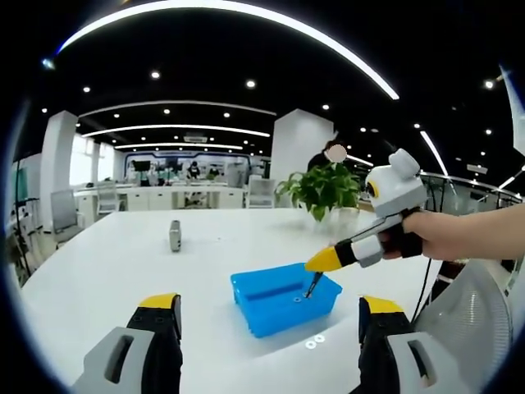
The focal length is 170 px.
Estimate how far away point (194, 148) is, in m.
4.65
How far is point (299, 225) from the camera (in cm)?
89.3
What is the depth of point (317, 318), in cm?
25.7
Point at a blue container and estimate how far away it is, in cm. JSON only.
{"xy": [268, 295], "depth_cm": 31.2}
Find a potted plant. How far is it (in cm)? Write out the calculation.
Position in the image: (323, 189)
Opposite edges: (312, 169), (326, 219)
Apparent size = sqrt((326 - 312)^2 + (219 - 169)^2) = 52 px
Real size: about 22.9 cm
Depth = focal length * real size / apparent size = 170 * 22.9 / 52 = 74.9 cm
